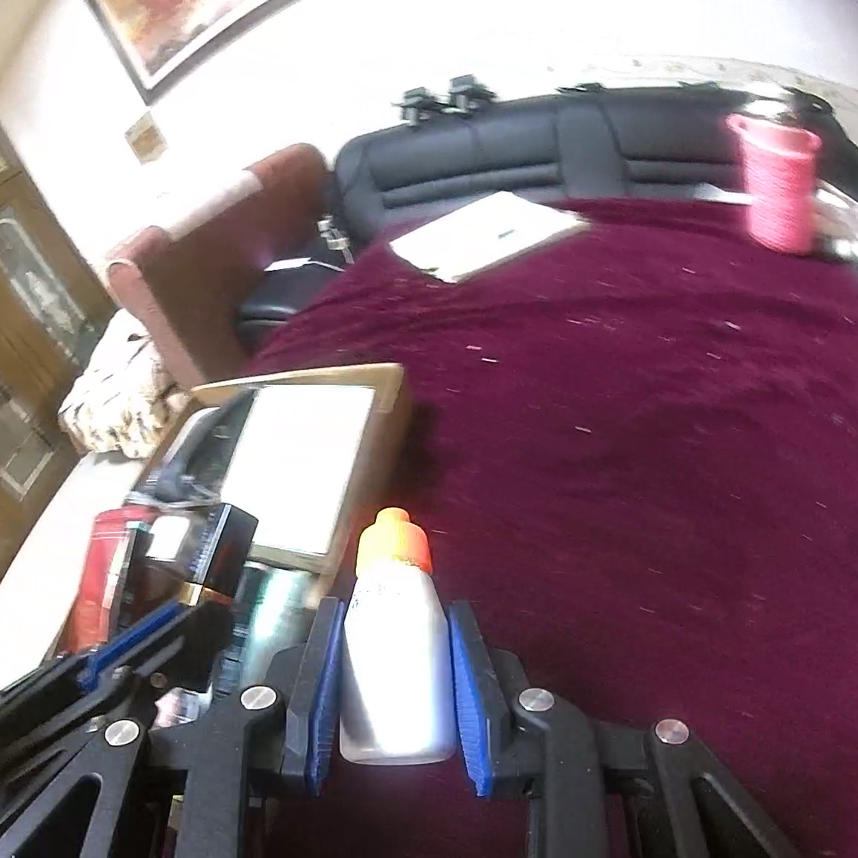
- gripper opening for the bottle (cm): 2.4
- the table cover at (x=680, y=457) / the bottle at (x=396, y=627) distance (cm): 21.2
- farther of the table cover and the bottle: table cover
